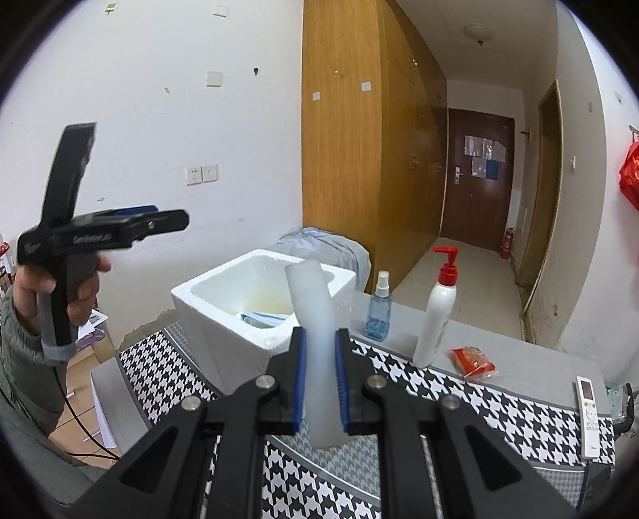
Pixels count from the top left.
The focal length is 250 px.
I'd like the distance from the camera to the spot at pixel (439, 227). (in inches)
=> 135.0 in
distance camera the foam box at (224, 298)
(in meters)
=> 0.333 m
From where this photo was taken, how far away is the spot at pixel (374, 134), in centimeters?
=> 121.1 cm
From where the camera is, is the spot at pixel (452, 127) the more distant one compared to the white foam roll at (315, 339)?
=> Yes
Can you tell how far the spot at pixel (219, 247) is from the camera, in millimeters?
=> 1265 mm
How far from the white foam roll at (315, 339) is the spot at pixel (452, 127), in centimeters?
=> 390.4 cm
